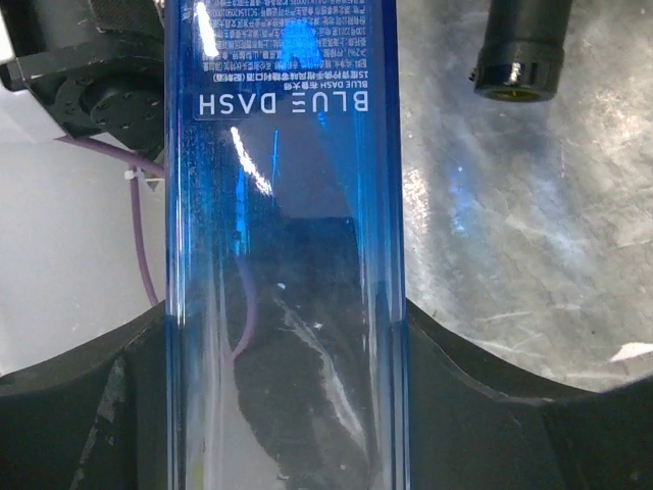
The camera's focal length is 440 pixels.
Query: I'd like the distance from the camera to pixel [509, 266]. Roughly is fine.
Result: Roughly 25 cm.
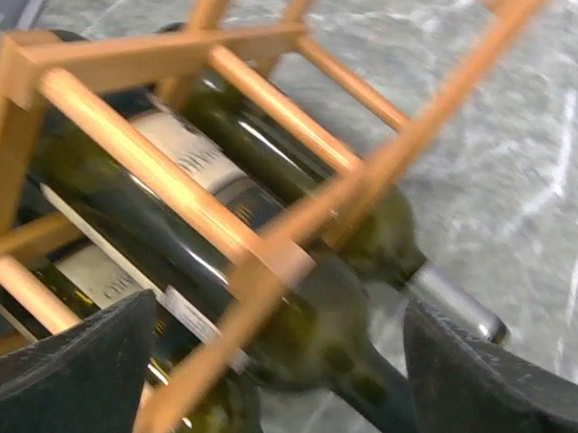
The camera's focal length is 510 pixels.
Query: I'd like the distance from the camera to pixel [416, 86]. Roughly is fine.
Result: Roughly 45 cm.
